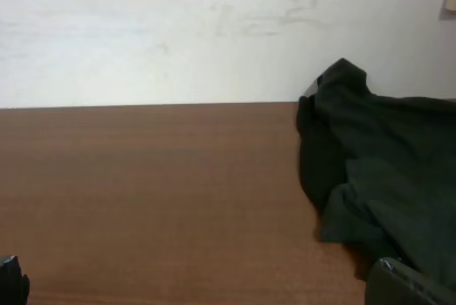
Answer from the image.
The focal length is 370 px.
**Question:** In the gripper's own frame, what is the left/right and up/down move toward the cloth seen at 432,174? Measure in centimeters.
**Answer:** It's 24.9 cm to the right and 12.3 cm down in the gripper's frame.

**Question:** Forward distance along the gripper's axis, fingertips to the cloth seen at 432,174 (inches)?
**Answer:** The cloth seen at 432,174: 10.5 in.

